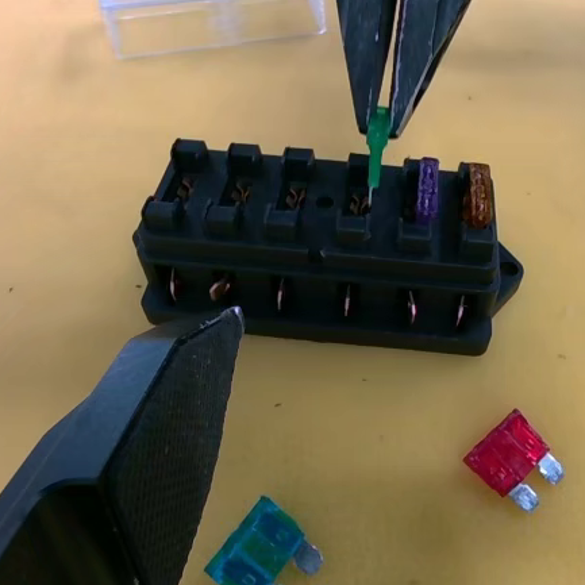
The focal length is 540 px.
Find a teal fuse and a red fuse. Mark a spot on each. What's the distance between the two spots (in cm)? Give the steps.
Teal fuse: pixel (268, 539), depth ≈ 11.4 cm
Red fuse: pixel (514, 446), depth ≈ 12.7 cm
Gap in the image plane ≈ 5.8 cm
Depth gap = 12.7 - 11.4 = 1.3 cm
Total distance = √(gap in the image plane² + depth gap²) = √(5.8² + 1.3²) = 5.9 cm
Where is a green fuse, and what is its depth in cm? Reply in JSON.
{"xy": [378, 124], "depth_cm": 13.1}
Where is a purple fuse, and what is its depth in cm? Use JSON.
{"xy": [427, 183], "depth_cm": 14.0}
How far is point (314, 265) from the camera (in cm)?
14.1
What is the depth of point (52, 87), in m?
0.223
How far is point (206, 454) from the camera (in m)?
0.082
